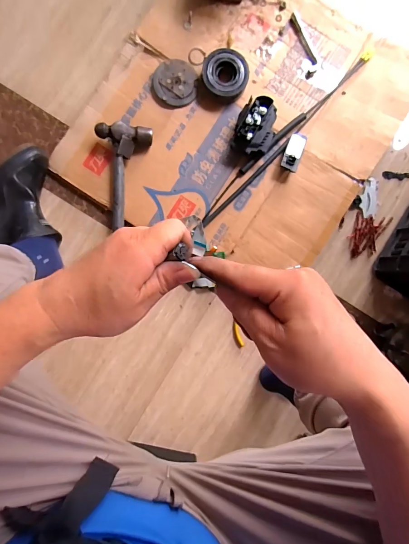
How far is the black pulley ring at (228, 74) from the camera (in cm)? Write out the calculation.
Opposite edges: (225, 48), (226, 100)
Actual size: about 11.9 cm
Size in pixels = sqrt((226 - 225)^2 + (100 - 48)^2) = 52 px
Focal length: about 320 px
Depth = focal length * actual size / size in pixels = 320 * 11.9 / 52 = 73.2 cm
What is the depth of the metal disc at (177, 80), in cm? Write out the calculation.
Opposite edges: (174, 59), (174, 108)
Actual size: about 11.1 cm
Size in pixels = 108 - 59 = 49 px
Depth = focal length * actual size / size in pixels = 320 * 11.1 / 49 = 72.5 cm
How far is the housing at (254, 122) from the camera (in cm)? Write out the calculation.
Opposite edges: (262, 95), (249, 155)
Actual size: about 13.6 cm
Size in pixels = sqrt((262 - 249)^2 + (155 - 95)^2) = 61 px
Depth = focal length * actual size / size in pixels = 320 * 13.6 / 61 = 71.3 cm
